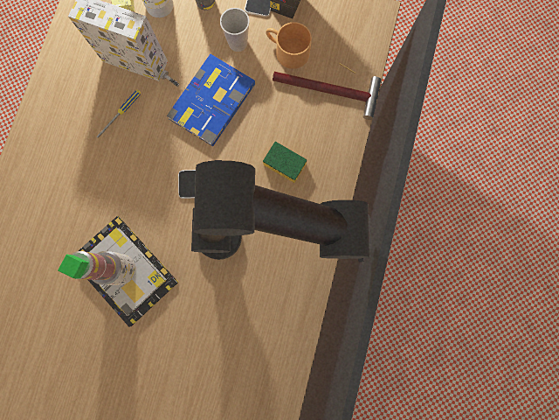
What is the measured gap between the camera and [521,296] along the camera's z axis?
6.500ft

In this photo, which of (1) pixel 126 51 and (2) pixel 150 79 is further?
(2) pixel 150 79

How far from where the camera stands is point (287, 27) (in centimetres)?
117.5

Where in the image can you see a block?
(72, 266)

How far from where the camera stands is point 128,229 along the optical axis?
1.133 m

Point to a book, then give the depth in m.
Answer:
[211, 100], 1.179 m

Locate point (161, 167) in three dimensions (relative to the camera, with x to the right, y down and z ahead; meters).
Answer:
(-0.305, -0.109, 1.173)

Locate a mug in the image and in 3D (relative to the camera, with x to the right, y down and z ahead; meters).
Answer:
(292, 43), at (0.034, -0.449, 1.229)

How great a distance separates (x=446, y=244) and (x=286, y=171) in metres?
1.165

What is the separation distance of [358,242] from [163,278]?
1.798 feet

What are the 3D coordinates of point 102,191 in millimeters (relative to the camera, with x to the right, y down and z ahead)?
(-452, -48, 1162)

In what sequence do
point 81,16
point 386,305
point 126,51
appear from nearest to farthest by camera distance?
point 81,16, point 126,51, point 386,305

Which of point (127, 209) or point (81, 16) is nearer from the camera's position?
point (81, 16)

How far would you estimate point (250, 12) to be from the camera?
4.067 ft

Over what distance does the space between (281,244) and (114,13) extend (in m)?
0.656

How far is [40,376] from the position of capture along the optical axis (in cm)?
108.6

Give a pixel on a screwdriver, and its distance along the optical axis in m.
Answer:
(122,108), 1.183 m

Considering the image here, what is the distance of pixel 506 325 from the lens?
1.960 meters

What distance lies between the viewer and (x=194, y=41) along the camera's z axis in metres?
1.232

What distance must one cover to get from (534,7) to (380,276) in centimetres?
196.4

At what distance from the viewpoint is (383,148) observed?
4.292 feet
